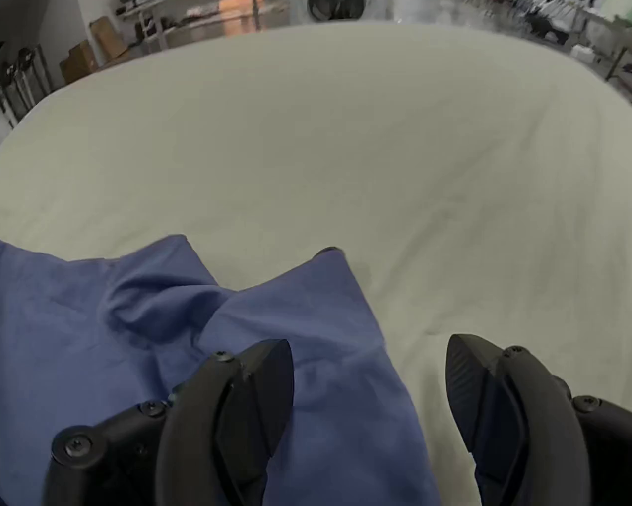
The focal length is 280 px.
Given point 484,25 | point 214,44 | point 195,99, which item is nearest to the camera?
point 195,99

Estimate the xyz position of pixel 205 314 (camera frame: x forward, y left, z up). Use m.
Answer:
(0.209, 0.087, -0.049)

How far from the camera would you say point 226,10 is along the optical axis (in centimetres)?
348.9

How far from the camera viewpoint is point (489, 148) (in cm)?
21.8

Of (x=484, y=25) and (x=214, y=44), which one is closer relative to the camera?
(x=214, y=44)

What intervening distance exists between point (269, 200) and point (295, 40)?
1.505ft

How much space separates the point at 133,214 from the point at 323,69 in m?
0.316

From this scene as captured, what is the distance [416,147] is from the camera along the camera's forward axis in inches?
9.03

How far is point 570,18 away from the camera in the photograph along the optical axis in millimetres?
1943

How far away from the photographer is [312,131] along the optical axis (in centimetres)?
26.1

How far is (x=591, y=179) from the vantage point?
18.1 centimetres

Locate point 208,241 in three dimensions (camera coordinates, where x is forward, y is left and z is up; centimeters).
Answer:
(20.2, 8.0, 0.7)

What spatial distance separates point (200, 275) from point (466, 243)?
0.658ft

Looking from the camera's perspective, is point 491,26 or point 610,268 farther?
point 491,26

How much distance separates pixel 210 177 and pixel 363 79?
0.237 meters

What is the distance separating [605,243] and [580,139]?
173mm

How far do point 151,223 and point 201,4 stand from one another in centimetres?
187.1

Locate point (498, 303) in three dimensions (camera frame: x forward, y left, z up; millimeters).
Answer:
(144, -108, -34)

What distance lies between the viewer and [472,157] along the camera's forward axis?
21.4 cm

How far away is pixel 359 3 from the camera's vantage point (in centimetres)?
123.8

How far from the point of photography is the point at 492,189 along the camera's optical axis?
0.626ft

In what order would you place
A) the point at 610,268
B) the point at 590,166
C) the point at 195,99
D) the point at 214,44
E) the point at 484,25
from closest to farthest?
the point at 610,268, the point at 590,166, the point at 195,99, the point at 214,44, the point at 484,25

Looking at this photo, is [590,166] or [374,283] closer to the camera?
[374,283]
